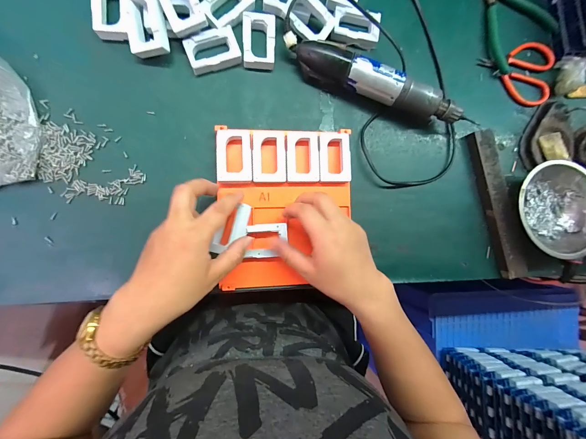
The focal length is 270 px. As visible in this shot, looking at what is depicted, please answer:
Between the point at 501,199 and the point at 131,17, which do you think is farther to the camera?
the point at 501,199

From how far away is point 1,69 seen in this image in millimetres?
278

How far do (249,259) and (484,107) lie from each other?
1.291 feet

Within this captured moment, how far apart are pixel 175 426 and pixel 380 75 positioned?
0.383 m

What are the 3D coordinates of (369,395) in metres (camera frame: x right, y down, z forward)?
(0.060, 0.139, 0.212)

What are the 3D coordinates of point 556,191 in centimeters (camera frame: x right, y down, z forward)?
(37.7, -4.1, 38.5)

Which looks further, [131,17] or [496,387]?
[496,387]

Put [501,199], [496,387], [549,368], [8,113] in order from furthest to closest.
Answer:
[549,368] → [496,387] → [501,199] → [8,113]

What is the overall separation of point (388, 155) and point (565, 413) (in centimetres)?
51.2

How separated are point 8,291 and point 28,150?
156 mm

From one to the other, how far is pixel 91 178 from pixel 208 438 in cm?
28.8

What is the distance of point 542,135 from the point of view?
38.4 cm

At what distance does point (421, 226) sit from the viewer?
14.24 inches

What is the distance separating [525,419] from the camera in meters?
0.478

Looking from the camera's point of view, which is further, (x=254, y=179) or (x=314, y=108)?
(x=314, y=108)

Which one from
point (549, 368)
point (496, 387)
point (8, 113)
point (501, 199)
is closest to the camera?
point (8, 113)

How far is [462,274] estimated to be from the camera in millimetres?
369

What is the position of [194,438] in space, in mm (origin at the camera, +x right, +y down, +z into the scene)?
(-63, 141, 173)

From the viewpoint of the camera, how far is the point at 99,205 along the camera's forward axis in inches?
12.01

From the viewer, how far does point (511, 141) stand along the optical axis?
0.391 meters

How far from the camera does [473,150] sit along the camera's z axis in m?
0.375

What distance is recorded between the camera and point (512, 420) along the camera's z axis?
1.641 feet

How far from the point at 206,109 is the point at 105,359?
0.922 feet
